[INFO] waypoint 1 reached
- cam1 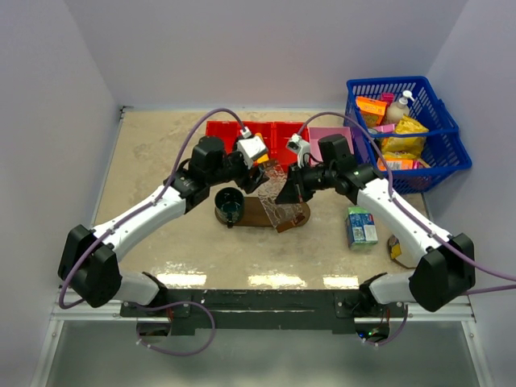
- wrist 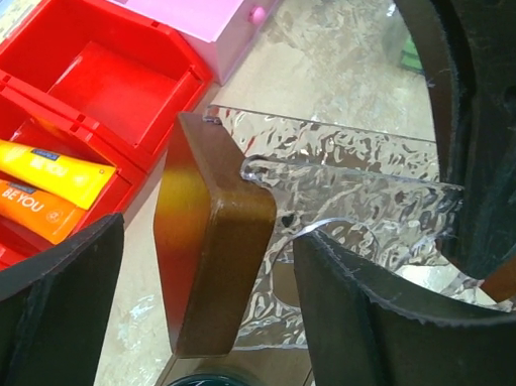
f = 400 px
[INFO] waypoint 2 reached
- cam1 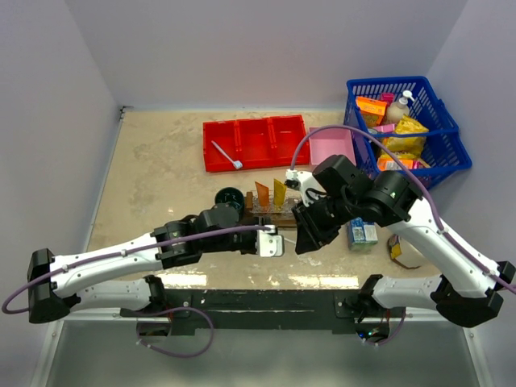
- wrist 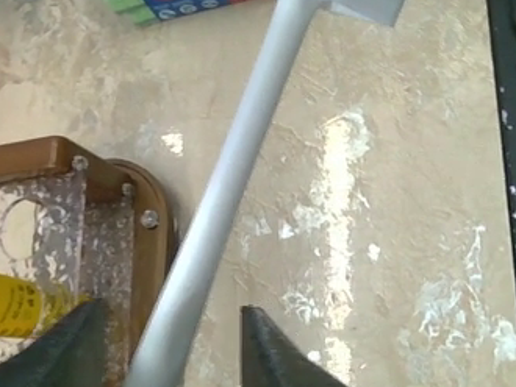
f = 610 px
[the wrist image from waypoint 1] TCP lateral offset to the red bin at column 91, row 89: Left 142 millimetres
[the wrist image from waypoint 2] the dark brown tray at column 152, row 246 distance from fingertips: 232 millimetres
